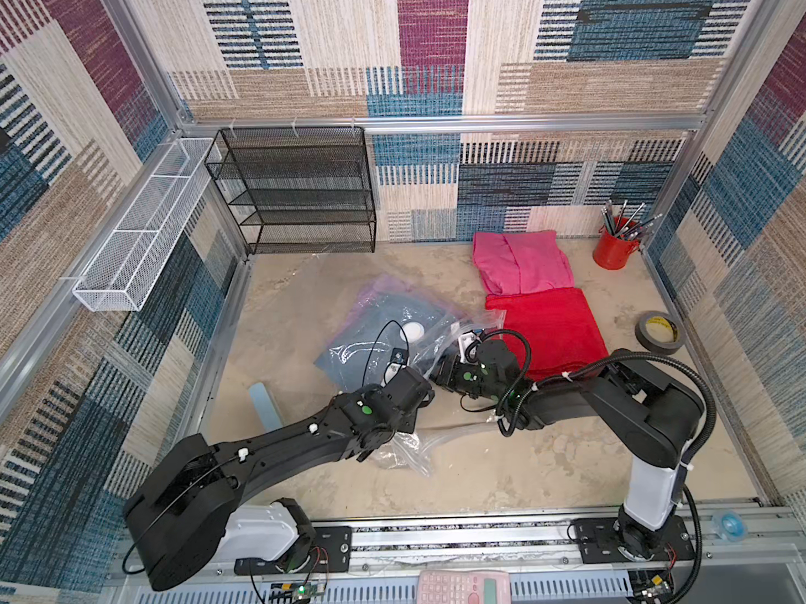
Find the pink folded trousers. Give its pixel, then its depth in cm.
(511, 262), 110.6 cm
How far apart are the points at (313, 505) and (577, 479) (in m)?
0.515
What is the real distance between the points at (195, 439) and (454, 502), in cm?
51.9
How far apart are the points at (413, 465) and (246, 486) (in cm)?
40.2
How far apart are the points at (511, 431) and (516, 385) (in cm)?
8.1
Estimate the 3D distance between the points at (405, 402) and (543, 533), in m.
0.393
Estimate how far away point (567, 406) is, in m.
0.619
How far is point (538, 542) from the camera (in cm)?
76.6
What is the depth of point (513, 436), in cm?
71.1
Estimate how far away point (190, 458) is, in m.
0.439
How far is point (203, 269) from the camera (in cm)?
106.3
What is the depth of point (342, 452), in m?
0.559
